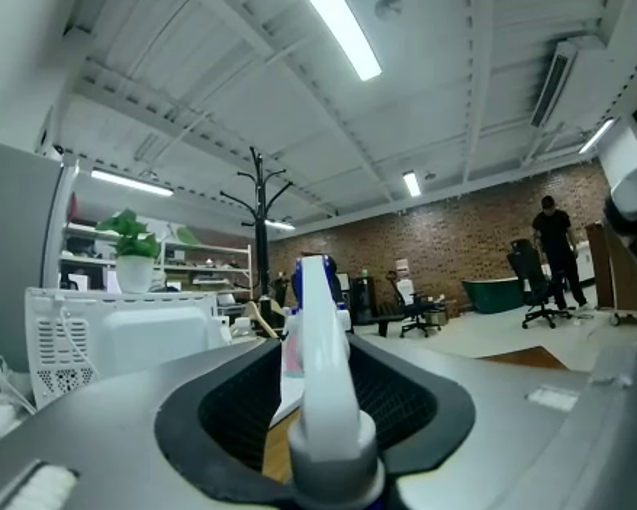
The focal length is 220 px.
Point <491, 335> sits 2.61 metres from the camera.
From the camera's viewpoint, the farther of point <187, 186> and point <279, 115> is point <187, 186>.
Measured from the camera, point <324, 176> is 3.59 metres away.
When point <218, 110> and point <399, 278> are compared by distance to the camera, the closer is point <218, 110>.
Point <462, 349> sits 2.48 metres from the camera.
The straight-line distance between point <491, 335> and point <324, 176> is 3.53 metres.
